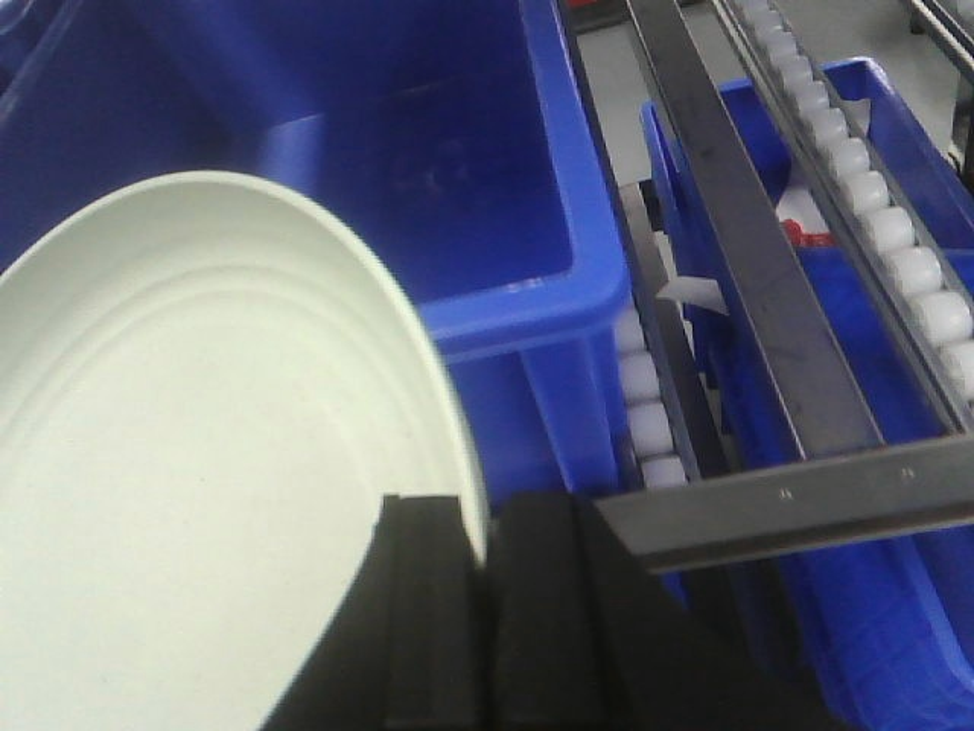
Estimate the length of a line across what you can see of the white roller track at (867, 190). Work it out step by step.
Real span ≈ 2.5 cm
Edge pixels: (849, 202), (884, 181)
Span in pixels = √((884 − 849)² + (202 − 181)²) = 41 px
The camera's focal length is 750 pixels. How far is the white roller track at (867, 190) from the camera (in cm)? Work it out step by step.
Distance from the camera = focal length × real span ÷ span in pixels = 750 × 2.5 ÷ 41 = 45.7 cm
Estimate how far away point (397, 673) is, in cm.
8.1
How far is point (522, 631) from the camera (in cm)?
8.7
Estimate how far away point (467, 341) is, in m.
0.27
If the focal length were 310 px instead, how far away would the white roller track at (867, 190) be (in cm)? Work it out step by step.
Distance from the camera = focal length × real span ÷ span in pixels = 310 × 2.5 ÷ 41 = 18.9 cm
